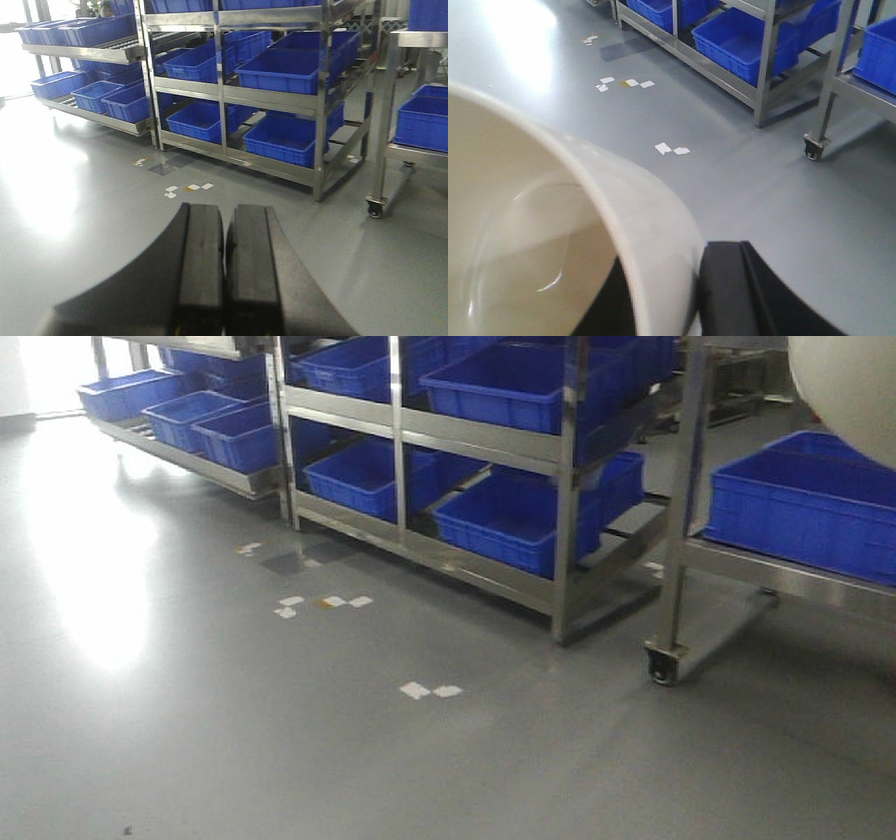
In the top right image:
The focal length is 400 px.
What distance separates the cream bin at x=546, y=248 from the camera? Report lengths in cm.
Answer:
19.0 cm
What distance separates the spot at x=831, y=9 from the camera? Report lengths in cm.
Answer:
176.7 cm
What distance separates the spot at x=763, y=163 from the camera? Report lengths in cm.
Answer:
157.6 cm
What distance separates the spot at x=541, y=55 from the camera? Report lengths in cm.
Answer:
226.5 cm
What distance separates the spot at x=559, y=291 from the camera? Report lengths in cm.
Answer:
19.1 cm
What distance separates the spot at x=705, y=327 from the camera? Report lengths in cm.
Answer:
8.9 cm
